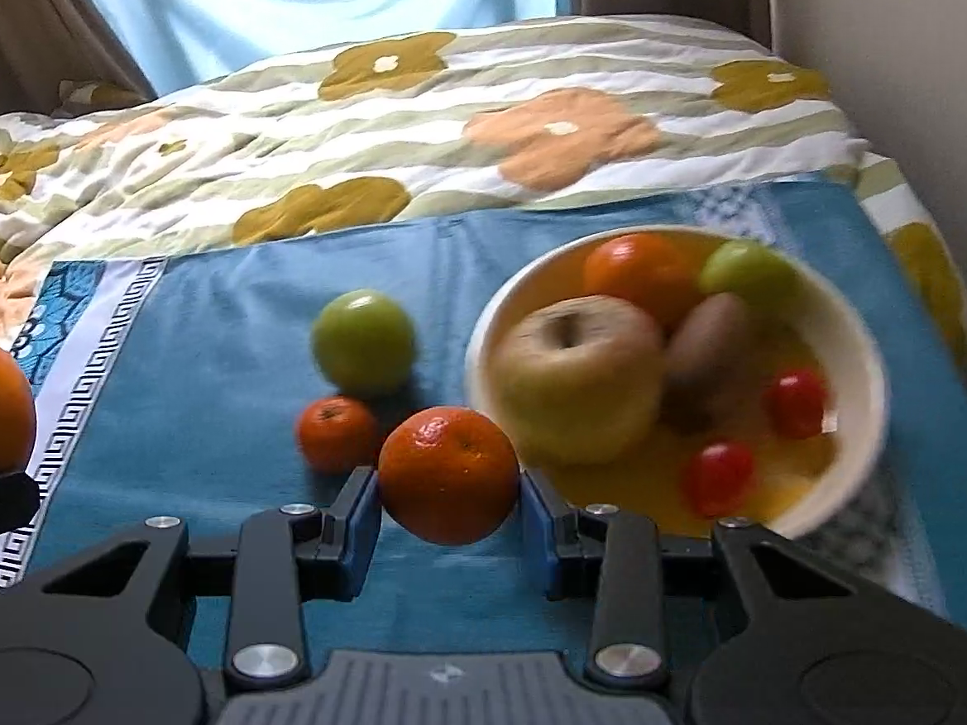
From the camera's viewpoint, the farther of the smaller tangerine seen at [449, 474] and the small tangerine seen at [337, 432] is the small tangerine.
From the camera's viewpoint, the farther of the green apple and the cream bowl is the green apple.
From the camera's viewpoint, the farther of the flowered quilt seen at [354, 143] and the blue cloth is the flowered quilt.
The span of the green apple from edge to edge is 2 inches.
